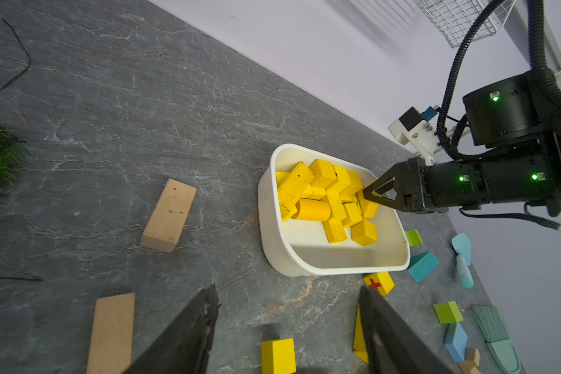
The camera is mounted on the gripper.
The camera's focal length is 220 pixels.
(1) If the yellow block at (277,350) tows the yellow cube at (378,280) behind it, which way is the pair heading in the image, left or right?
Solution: left
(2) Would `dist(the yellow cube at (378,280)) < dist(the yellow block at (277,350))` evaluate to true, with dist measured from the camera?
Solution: no
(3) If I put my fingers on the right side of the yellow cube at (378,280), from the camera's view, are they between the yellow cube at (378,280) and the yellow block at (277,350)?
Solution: no
